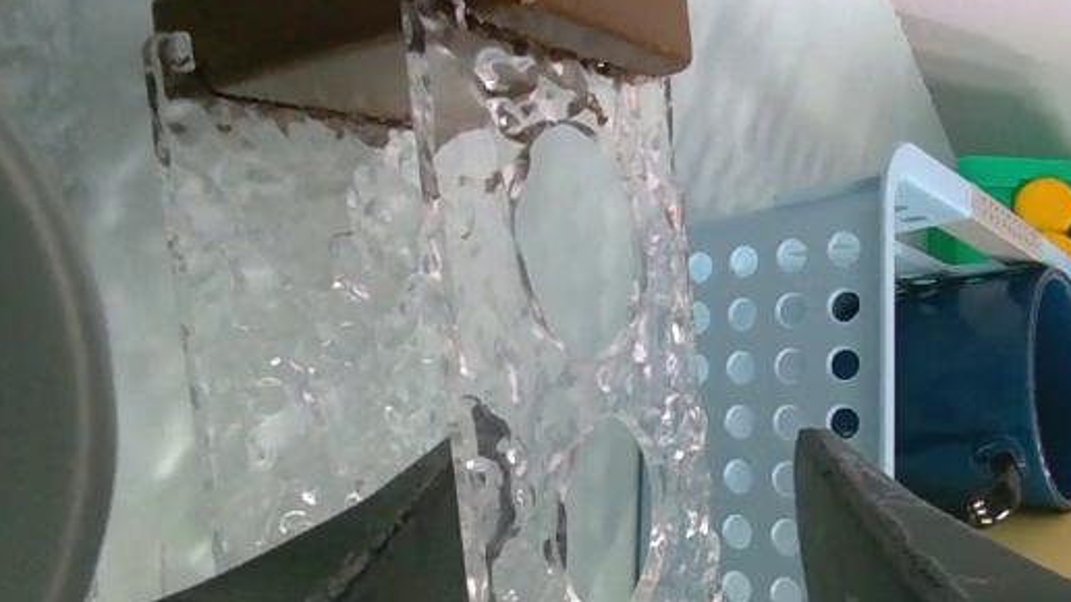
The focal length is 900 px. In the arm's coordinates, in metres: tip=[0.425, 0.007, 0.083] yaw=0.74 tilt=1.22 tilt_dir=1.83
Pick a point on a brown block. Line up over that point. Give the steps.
Brown block: pixel (285, 17)
Spot straight below the gripper: (375, 454)
Gap right in the image ≈ -0.055 m
Gap up in the image ≈ 0.061 m
Image right, in the arm's axes = (cos(yaw), sin(yaw)) = (cos(0.74), sin(0.74)) = (0.738, 0.674)
Image up, in the arm's axes = (-sin(yaw), cos(yaw)) = (-0.674, 0.738)
Move = gap right × image right + gap up × image up = -0.055 × (0.738, 0.674) + 0.061 × (-0.674, 0.738) = (-0.082, 0.008) m
Target = tip + move = (0.425, 0.007) + (-0.082, 0.008) = (0.343, 0.015) m
Length of the move = √((-0.082)² + 0.008²) = 0.082 m
Lined up before moving (within 0.02 m)? 0.082 ≥ 0.02, so no
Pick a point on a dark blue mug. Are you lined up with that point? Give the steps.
Dark blue mug: pixel (995, 345)
Spot straight below the gripper: (375, 454)
Gap right in the image ≈ 0.201 m
Gap up in the image ≈ 0.035 m
Image right, in the arm's axes = (cos(yaw), sin(yaw)) = (cos(0.74), sin(0.74)) = (0.738, 0.674)
Image up, in the arm's axes = (-sin(yaw), cos(yaw)) = (-0.674, 0.738)
Move = gap right × image right + gap up × image up = 0.201 × (0.738, 0.674) + 0.035 × (-0.674, 0.738) = (0.125, 0.161) m
Target = tip + move = (0.425, 0.007) + (0.125, 0.161) = (0.550, 0.168) m
Length of the move = √(0.125² + 0.161²) = 0.204 m
Lined up (within 0.02 m)? 0.204 ≥ 0.02, so no
